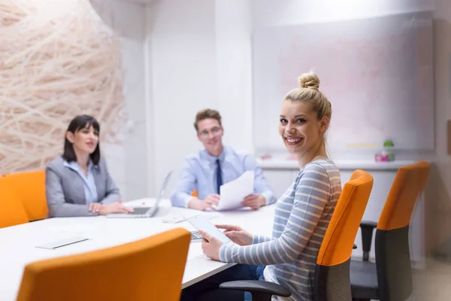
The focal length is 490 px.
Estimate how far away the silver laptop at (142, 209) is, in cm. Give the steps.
Opposite edges: (106, 217), (171, 171)
Physical size ≈ 45.6 cm
Apparent size = √((171 − 106)² + (217 − 171)²) = 80 px
Distance from the camera = focal length × physical size / apparent size = 490 × 45.6 / 80 = 279.3 cm
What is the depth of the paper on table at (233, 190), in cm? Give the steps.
Opposite edges: (253, 171), (216, 210)
Physical size ≈ 29.5 cm
Apparent size = √((253 − 216)² + (210 − 171)²) = 54 px
Distance from the camera = focal length × physical size / apparent size = 490 × 29.5 / 54 = 267.7 cm
